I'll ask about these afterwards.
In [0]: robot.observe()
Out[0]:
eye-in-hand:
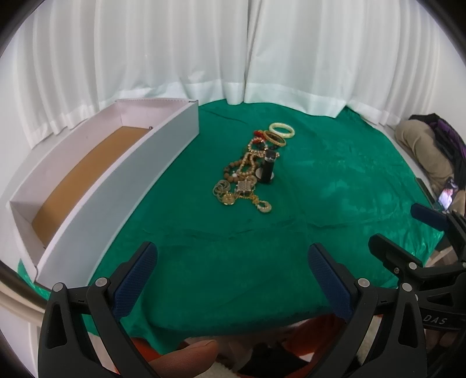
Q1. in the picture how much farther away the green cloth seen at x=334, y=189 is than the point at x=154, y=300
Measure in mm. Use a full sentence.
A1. Relative to the point at x=154, y=300, the green cloth seen at x=334, y=189 is further back by 151 mm.

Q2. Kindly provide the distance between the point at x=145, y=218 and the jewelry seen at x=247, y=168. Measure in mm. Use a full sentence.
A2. The direct distance between the point at x=145, y=218 and the jewelry seen at x=247, y=168 works out to 219 mm.

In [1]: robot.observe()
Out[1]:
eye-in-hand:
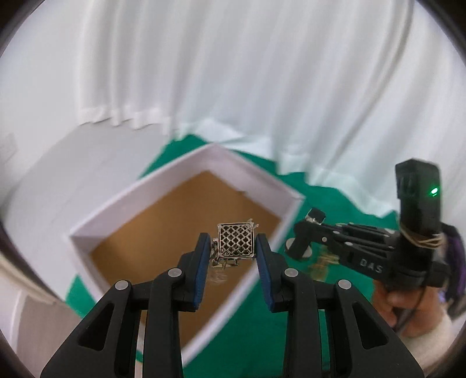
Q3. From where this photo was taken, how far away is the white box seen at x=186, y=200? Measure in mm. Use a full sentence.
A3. The distance between the lens and the white box seen at x=186, y=200 is 466 mm.

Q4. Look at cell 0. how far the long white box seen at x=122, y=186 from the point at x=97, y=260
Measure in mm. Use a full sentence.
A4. distance from the long white box seen at x=122, y=186 to the point at x=97, y=260 is roughly 129 mm

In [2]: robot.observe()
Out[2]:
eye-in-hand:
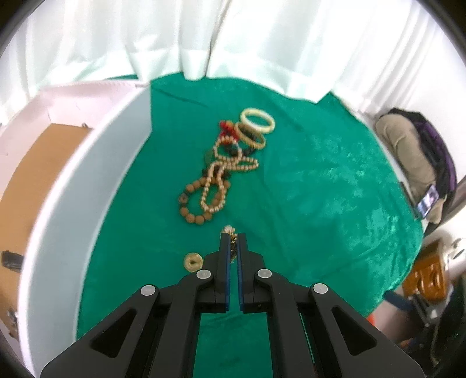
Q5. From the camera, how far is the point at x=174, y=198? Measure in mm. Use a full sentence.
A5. The z-distance from the camera to the point at x=174, y=198 is 230 mm.

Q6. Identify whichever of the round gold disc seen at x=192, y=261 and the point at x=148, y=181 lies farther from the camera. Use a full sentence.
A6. Between the round gold disc seen at x=192, y=261 and the point at x=148, y=181, the greater distance from the camera belongs to the point at x=148, y=181.

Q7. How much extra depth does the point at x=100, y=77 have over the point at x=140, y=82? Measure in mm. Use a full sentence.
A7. The depth of the point at x=100, y=77 exceeds that of the point at x=140, y=82 by 149 mm.

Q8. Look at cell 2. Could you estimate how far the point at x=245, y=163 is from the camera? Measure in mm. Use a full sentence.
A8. From the lens, the point at x=245, y=163 is about 290 mm away.

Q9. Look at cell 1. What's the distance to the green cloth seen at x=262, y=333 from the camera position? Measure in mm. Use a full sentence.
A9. The camera is separated from the green cloth seen at x=262, y=333 by 269 mm.

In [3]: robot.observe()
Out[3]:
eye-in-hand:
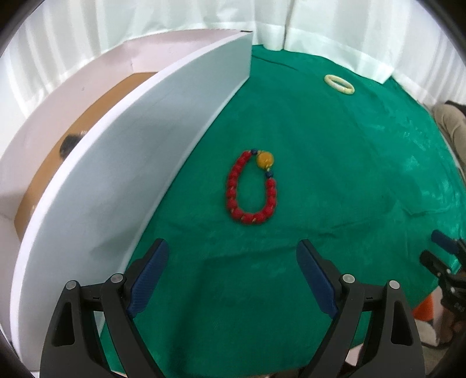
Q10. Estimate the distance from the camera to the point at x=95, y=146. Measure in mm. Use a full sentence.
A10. The point at x=95, y=146 sits 74 mm from the camera.

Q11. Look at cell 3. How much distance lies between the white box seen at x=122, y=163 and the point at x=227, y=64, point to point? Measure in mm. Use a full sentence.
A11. As the crow flies, the white box seen at x=122, y=163 to the point at x=227, y=64 is 187 mm.

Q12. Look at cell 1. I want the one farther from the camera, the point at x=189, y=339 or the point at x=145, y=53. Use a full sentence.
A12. Between the point at x=189, y=339 and the point at x=145, y=53, the greater distance from the camera belongs to the point at x=145, y=53.

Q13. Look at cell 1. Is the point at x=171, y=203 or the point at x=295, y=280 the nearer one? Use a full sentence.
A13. Checking the point at x=171, y=203 against the point at x=295, y=280, the one with less depth is the point at x=295, y=280.

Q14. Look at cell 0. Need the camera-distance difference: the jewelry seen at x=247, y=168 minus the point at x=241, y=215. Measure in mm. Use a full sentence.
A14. From the viewpoint, the jewelry seen at x=247, y=168 is farther than the point at x=241, y=215 by approximately 72 mm.

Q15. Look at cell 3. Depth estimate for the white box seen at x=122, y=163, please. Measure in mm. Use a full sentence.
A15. The white box seen at x=122, y=163 lies at roughly 102 mm from the camera.

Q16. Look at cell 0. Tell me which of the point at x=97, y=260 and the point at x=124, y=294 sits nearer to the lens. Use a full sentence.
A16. Weighing the point at x=97, y=260 against the point at x=124, y=294 for camera distance, the nearer is the point at x=124, y=294.

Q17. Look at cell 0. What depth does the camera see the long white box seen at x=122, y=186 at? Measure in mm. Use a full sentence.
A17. The distance from the camera to the long white box seen at x=122, y=186 is 245 mm.

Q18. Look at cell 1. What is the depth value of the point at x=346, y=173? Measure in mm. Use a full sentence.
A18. Along the camera's viewing axis, the point at x=346, y=173 is 632 mm out.

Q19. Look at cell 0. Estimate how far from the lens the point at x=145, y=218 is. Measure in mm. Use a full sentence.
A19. Relative to the camera, the point at x=145, y=218 sits at a depth of 278 mm.

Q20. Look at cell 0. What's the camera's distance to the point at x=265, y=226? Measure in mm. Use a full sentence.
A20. Along the camera's viewing axis, the point at x=265, y=226 is 278 mm out.

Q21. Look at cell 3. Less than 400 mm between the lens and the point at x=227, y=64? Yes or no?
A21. yes

